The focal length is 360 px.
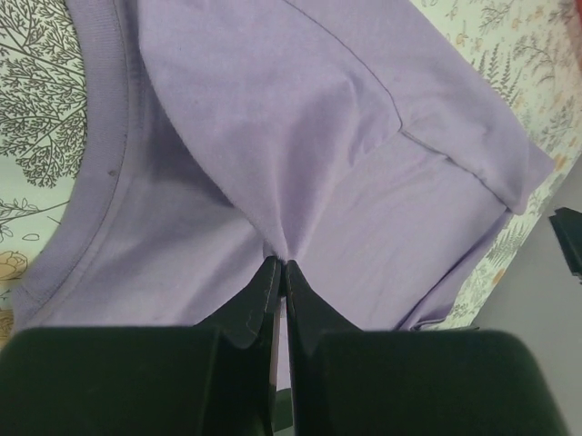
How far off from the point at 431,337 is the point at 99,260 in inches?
8.29

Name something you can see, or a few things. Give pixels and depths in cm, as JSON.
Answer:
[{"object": "limp lavender t-shirt", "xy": [318, 173], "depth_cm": 24.9}]

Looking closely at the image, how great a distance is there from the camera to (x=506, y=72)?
1.220 feet

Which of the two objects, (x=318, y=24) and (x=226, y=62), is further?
(x=318, y=24)

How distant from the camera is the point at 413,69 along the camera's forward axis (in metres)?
0.272

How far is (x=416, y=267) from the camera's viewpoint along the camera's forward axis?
1.510 feet

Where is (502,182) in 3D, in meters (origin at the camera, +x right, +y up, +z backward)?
(0.291, 0.052, -0.470)

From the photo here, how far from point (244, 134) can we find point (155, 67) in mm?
58

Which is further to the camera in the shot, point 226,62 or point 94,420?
point 226,62

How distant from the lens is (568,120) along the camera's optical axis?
1.773 ft

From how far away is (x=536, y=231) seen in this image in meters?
0.710

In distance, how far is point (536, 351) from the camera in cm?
70.2

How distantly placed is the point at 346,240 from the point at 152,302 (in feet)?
0.614

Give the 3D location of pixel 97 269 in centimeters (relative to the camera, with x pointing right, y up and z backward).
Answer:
(-10.8, -2.8, -20.6)

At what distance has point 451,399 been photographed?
0.097 feet

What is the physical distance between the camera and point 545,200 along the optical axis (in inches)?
25.98

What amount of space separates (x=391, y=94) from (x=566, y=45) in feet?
1.044

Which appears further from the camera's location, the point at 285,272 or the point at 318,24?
the point at 318,24
